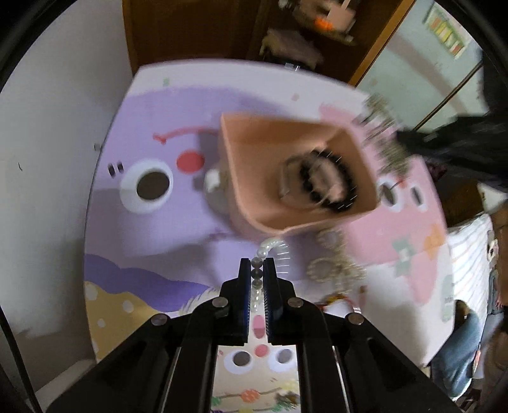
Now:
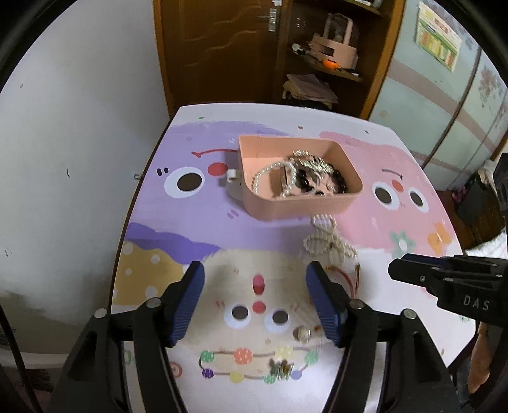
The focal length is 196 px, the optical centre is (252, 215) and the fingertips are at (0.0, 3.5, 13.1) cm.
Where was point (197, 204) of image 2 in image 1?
[168, 221]
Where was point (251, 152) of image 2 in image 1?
[239, 141]
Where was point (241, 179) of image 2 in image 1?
[227, 183]
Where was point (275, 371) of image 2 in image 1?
[281, 402]
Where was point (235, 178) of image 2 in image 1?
[219, 185]
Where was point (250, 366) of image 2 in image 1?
[258, 402]
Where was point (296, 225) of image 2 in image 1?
[297, 245]
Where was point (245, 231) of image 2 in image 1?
[236, 260]
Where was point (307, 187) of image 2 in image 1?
[310, 191]
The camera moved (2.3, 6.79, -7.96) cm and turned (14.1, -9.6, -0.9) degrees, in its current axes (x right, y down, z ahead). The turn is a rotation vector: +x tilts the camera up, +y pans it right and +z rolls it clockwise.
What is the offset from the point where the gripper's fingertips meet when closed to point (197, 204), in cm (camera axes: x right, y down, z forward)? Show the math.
In image 1: (168, 221)
Lens distortion: small
Corrected for the turn = (168, 221) rotated by (-14.1, 9.6, 0.9) degrees = (202, 268)
Shift in y = 268 - 204 = 64 px
Pixels from centre = 268 - 215 = 53 px
Depth = (focal length * move down - pixels from centre * move ahead) / shift = (196 * 6.79 - 53 * (-7.96)) / 64 = (1330.84 - (-421.88)) / 64 = 1752.72 / 64 = 27.4 cm
Right of the camera ≈ -7.9 cm
Down from the camera ≈ -1.7 cm
Offset = (right, down, depth) - fingertips = (-7.9, -1.7, 27.4) - (0.0, 3.5, 13.1) = (-7.9, -5.2, 14.3) cm
Would closing now pinch that exact spot? no
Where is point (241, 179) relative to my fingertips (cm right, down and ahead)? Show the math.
In image 1: (227, 183)
Lens distortion: small
Corrected for the turn = (227, 183) rotated by (-14.1, 9.6, 0.9) degrees = (260, 232)
Shift in y = 232 - 179 = 53 px
Pixels from centre = 232 - 215 = 17 px
Depth = (focal length * move down - pixels from centre * move ahead) / shift = (196 * 6.79 - 17 * (-7.96)) / 53 = (1330.84 - (-135.32)) / 53 = 1466.16 / 53 = 27.7 cm
Right of the camera ≈ -1.5 cm
Down from the camera ≈ -5.2 cm
Offset = (right, down, depth) - fingertips = (-1.5, -5.2, 27.7) - (0.0, 3.5, 13.1) = (-1.5, -8.7, 14.6) cm
Would closing now pinch that exact spot? no
